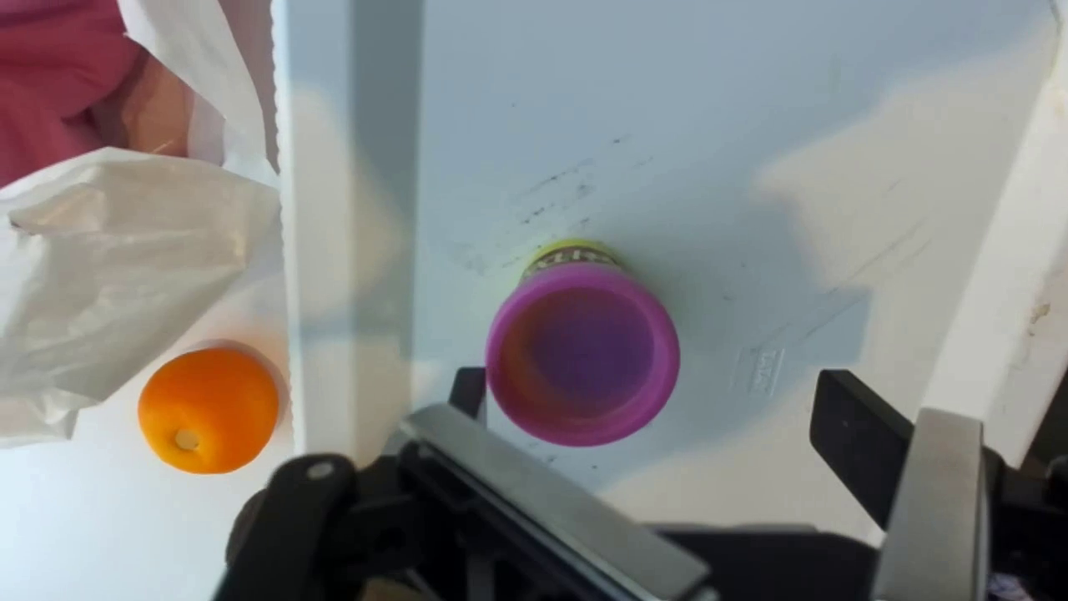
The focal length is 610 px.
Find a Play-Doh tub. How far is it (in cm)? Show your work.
Position in the image: (581, 356)
Edges: (515, 424), (643, 285)
Size in the image = sqrt((643 - 515)**2 + (424 - 285)**2) = 189 px
Actual size ~ 5.1 cm
Depth = focal length * actual size / size in the image = 610 * 5.1 / 189 = 16.5 cm
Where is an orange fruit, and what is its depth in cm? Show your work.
Position in the image: (209, 409)
Edges: (186, 352), (243, 466)
Size in the image = sqrt((243 - 186)**2 + (466 - 352)**2) = 127 px
Actual size ~ 7.7 cm
Depth = focal length * actual size / size in the image = 610 * 7.7 / 127 = 37.0 cm
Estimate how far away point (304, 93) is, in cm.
18.0
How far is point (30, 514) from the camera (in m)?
0.440
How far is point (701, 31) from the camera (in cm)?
17.8
